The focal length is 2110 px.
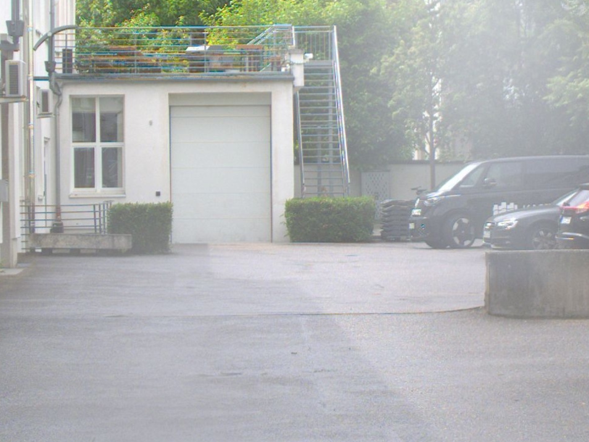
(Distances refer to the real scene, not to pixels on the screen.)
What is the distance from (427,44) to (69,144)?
15749 mm

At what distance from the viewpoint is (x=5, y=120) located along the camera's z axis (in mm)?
30088

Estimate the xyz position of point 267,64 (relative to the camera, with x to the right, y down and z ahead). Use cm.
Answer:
(-76, -436, 5925)

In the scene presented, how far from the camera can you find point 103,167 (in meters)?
50.7

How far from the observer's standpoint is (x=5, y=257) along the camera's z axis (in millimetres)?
29186

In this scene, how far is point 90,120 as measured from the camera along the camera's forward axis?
50590 millimetres

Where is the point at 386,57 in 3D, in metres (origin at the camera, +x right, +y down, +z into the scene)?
(2.68, -4.75, 61.73)

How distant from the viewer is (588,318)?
21515 millimetres

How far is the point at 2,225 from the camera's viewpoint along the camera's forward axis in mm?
28591

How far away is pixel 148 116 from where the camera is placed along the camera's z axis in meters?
50.2

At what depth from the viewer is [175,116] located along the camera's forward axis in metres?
50.3

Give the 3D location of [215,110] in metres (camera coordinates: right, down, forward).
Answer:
(-1.91, -2.66, 51.03)

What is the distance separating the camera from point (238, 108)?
51.0 metres

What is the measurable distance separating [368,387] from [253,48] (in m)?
39.3
